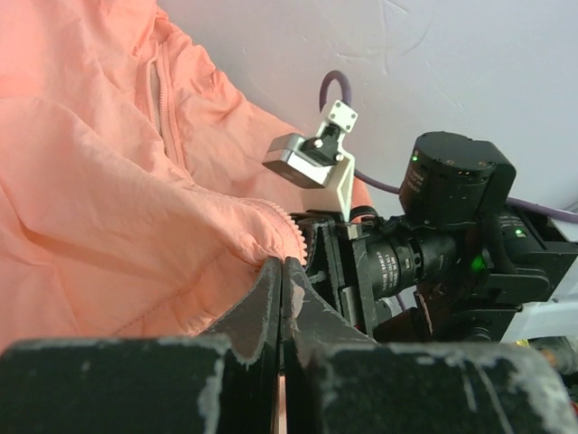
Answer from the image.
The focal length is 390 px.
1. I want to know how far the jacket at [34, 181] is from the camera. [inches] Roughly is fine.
9 in
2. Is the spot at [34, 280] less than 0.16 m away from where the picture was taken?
no
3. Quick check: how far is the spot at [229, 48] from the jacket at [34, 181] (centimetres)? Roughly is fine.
41 cm
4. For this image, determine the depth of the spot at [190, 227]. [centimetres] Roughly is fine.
17 cm
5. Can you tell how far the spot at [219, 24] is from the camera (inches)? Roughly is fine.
21 in
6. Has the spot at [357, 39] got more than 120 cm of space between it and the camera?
no
